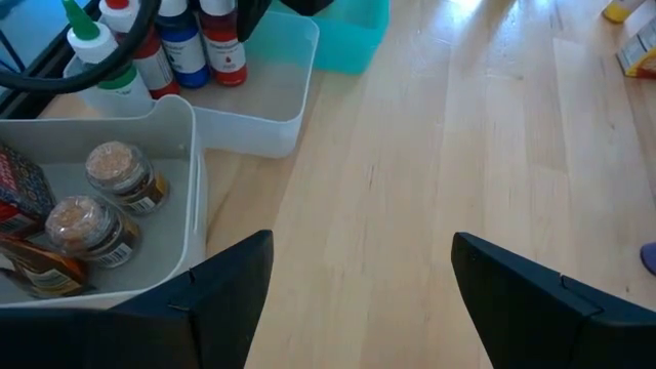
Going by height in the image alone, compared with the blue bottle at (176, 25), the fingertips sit lower.
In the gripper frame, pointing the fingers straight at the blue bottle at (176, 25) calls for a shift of 14 cm to the left and 9 cm up.
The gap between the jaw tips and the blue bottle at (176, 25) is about 26 cm.
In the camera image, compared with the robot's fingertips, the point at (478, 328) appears lower.
